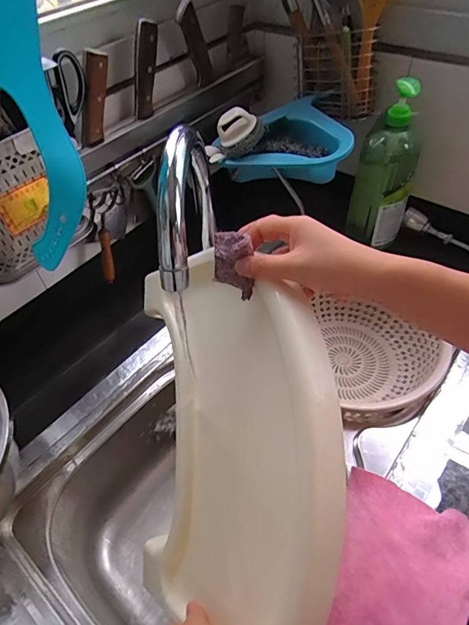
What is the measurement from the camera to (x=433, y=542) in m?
0.465

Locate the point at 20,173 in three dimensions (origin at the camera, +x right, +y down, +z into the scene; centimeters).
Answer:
(-25.5, -16.5, 49.3)

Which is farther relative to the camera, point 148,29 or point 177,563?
point 148,29

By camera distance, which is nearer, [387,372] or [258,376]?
[258,376]

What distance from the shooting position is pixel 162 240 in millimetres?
327

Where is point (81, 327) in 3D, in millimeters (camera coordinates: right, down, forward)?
(-317, 31, 856)

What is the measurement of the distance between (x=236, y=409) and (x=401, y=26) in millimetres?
696

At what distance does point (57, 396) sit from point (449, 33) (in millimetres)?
822

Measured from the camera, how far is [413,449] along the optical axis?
542mm

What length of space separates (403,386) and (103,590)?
54.9 cm

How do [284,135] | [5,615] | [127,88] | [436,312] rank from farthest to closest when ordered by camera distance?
[284,135], [127,88], [5,615], [436,312]

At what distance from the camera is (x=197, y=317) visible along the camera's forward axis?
1.582 feet

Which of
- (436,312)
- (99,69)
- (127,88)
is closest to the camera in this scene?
(436,312)

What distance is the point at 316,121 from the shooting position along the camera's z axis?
0.675 m

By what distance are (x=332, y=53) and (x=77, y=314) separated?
0.667 metres

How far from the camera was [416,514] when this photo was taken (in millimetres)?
486

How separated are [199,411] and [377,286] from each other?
0.241 metres

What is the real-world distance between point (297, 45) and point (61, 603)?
875 millimetres

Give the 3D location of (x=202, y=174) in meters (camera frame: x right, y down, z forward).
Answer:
(-0.035, -0.150, 0.452)

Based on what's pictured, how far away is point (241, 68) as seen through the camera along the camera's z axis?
76.6 centimetres

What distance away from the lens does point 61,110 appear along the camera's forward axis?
0.543 m

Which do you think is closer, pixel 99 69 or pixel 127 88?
pixel 99 69

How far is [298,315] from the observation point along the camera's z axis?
1.145ft
